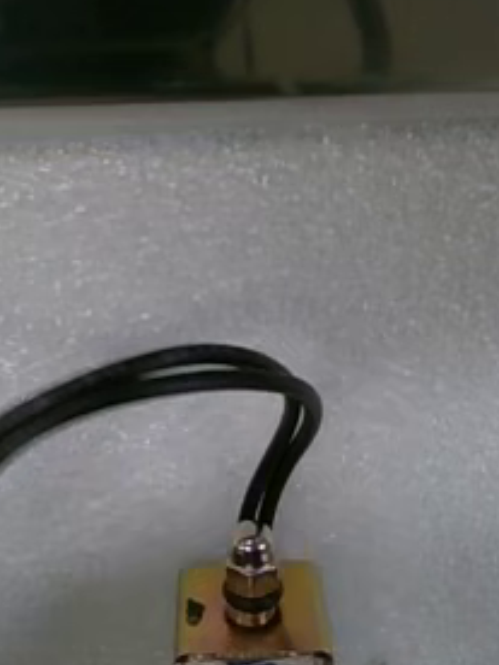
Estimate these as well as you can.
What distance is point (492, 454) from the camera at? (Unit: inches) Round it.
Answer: 4 inches
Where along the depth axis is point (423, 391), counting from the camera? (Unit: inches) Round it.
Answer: 4 inches
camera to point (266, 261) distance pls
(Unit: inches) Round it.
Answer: 4 inches
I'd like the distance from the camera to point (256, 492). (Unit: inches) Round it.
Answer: 4 inches
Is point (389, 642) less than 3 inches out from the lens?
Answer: no
